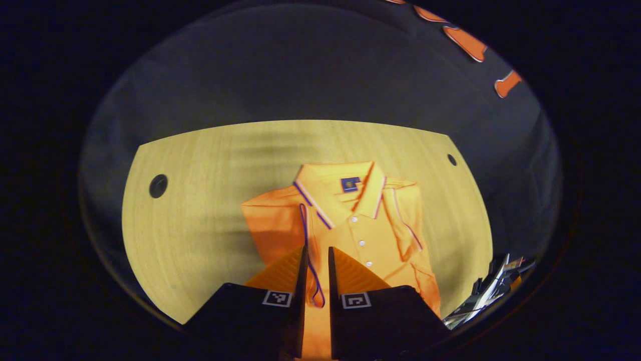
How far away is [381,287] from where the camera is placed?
0.240ft

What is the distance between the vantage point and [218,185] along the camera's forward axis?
0.244 m

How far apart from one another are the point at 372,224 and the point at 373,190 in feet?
0.249

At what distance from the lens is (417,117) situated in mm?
398

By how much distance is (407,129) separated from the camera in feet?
1.473

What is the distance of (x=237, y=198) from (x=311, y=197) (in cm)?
12.8

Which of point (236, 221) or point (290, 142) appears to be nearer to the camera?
point (236, 221)

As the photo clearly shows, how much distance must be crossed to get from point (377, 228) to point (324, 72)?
1.100 ft

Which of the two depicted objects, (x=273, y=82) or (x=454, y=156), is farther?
(x=454, y=156)

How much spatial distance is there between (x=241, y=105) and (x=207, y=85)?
0.095 meters

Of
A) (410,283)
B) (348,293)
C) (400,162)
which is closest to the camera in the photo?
(348,293)

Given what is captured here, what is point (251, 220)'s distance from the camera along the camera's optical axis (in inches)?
9.12

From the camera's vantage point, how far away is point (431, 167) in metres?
0.394

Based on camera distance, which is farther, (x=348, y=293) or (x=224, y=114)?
(x=224, y=114)

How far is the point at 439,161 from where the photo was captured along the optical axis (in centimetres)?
42.0

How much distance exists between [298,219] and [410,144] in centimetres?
40.3

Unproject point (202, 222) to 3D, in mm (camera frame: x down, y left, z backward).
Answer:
(74, 195, -206)

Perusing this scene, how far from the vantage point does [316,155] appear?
0.324 meters

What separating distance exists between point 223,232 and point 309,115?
0.326 m

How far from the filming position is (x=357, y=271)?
9.7cm

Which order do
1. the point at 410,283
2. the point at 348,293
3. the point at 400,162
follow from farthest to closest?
the point at 400,162, the point at 410,283, the point at 348,293

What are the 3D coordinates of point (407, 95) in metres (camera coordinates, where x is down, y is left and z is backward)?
(-0.244, -0.213, -0.291)

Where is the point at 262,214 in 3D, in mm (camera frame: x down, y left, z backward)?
(56, 93, -241)
